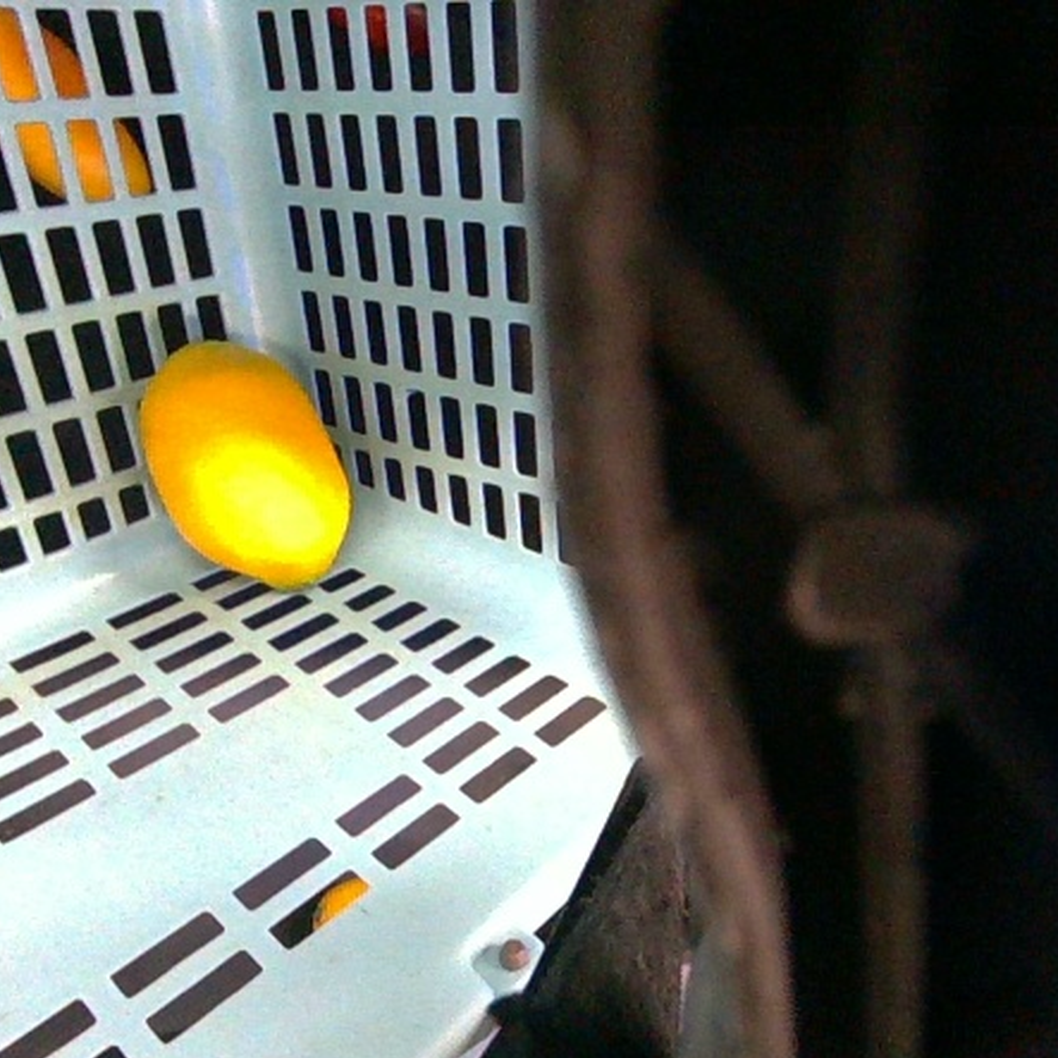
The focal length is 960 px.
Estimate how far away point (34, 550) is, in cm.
30.6
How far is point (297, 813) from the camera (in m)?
0.243
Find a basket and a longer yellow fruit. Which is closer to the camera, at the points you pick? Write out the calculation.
Basket: at (120, 751), depth ≈ 26.1 cm
Longer yellow fruit: at (249, 476), depth ≈ 30.4 cm
Compare the depths: 26.1 < 30.4
Closer: basket
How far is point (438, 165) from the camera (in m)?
0.265
